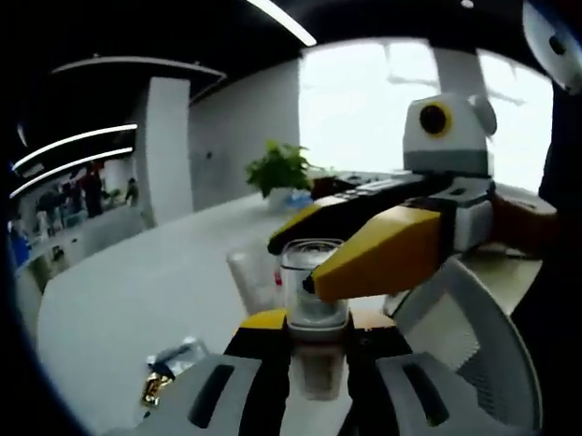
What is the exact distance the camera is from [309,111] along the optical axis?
2142mm

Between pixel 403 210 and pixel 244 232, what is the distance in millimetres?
747

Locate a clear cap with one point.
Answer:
(314, 292)

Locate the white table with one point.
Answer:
(133, 303)

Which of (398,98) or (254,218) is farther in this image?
(398,98)

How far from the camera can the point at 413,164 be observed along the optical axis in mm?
131

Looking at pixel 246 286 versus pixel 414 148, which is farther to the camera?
pixel 246 286

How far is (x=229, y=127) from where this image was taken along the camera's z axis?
2661mm

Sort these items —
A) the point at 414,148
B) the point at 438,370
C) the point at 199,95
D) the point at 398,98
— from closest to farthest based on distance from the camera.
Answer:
the point at 438,370, the point at 414,148, the point at 398,98, the point at 199,95

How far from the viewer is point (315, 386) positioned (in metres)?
0.091

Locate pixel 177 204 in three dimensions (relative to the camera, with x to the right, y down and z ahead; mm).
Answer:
(-1660, -201, 2560)

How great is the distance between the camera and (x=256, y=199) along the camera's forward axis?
1.449 meters

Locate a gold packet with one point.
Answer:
(158, 386)

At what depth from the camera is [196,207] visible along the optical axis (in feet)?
11.034

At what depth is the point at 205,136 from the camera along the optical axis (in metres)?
2.886

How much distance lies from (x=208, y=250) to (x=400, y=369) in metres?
0.667

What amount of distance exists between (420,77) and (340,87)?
0.967 m

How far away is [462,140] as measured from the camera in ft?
0.278

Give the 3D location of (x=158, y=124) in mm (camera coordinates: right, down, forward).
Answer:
(-1798, -1239, 1986)

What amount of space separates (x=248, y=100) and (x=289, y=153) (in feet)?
6.704

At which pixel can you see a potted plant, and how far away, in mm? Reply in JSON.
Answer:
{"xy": [277, 169], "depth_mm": 983}
